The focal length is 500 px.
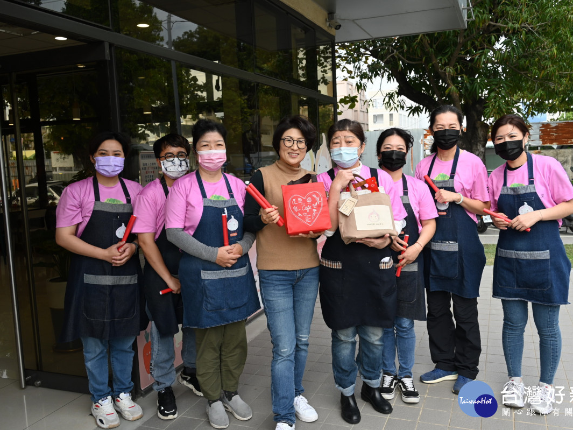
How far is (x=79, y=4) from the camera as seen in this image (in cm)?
315

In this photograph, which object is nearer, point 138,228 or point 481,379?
point 138,228

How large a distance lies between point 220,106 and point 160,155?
4.93 feet

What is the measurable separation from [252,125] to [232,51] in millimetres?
765

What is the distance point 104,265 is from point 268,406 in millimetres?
1455

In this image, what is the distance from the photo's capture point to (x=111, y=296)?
3.17m

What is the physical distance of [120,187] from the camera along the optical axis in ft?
10.6

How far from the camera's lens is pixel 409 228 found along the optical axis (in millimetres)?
3292

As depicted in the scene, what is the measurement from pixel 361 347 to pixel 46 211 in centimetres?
257

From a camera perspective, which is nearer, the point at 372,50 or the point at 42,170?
the point at 42,170

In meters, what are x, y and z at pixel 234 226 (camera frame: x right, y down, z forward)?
(-0.31, 0.07, 3.03)

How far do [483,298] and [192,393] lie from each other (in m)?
3.85

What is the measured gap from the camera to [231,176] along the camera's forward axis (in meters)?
3.22

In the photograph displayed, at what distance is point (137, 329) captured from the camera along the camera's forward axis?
10.7ft

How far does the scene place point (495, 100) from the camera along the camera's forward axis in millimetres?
8579

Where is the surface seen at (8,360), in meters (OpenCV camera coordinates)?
(-2.46, 1.29, 4.50)

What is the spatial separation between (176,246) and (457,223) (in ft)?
6.12

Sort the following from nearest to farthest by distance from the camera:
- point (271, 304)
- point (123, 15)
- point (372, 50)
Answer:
point (271, 304) < point (123, 15) < point (372, 50)

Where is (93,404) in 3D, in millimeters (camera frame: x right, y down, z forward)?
(-1257, 1237, 3310)

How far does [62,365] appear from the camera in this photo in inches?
155

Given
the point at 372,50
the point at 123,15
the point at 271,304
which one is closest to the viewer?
the point at 271,304

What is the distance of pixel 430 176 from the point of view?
3490 mm

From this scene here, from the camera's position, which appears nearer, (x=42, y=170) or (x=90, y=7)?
(x=90, y=7)
